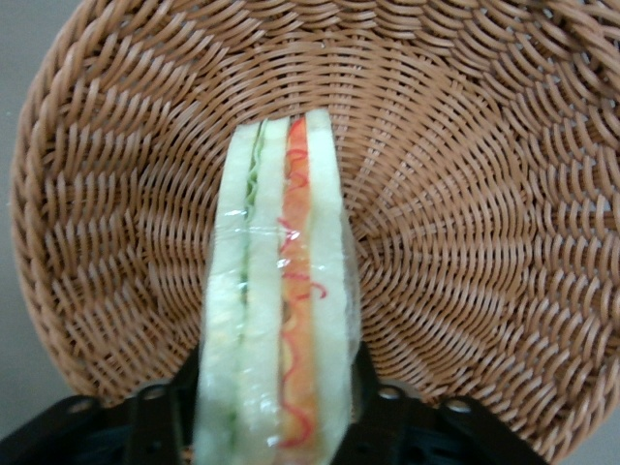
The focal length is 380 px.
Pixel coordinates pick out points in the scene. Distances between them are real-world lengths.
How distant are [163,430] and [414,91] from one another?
174mm

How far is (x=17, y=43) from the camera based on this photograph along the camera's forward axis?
0.202m

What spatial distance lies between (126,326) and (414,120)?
19.1 centimetres

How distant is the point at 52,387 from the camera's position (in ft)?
0.845

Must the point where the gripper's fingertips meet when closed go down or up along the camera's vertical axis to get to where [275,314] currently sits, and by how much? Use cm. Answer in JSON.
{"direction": "up", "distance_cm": 2.7}

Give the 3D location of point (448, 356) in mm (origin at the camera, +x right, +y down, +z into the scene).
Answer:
(79, 70, 218)

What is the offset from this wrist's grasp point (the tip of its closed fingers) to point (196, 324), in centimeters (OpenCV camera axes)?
(-5.7, -0.1, 6.0)

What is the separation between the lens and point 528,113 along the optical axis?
0.175 metres

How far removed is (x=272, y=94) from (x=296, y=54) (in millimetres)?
23

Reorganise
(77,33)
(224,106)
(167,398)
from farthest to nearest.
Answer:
(224,106), (77,33), (167,398)

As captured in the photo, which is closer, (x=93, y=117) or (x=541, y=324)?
(x=93, y=117)

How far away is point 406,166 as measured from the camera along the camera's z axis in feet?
0.636

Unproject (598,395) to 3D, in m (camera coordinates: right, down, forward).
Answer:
(0.130, 0.072, 0.170)

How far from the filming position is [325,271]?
0.131 m

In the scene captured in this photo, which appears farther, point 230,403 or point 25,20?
point 25,20

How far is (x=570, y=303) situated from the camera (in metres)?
0.185

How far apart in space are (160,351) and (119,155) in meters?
0.113

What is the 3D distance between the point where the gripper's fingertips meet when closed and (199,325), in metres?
0.082

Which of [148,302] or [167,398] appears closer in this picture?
[167,398]

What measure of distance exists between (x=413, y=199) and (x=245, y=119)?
95mm

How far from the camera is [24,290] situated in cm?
18.0

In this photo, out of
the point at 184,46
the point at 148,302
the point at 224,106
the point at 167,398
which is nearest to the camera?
the point at 167,398

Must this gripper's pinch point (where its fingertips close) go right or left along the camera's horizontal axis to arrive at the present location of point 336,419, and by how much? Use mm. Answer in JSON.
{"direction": "right", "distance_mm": 19}

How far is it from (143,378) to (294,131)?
0.523ft

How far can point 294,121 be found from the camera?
170 mm

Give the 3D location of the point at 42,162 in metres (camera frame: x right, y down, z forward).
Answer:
(-0.119, -0.033, 0.164)

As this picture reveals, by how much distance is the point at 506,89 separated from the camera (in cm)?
17.5
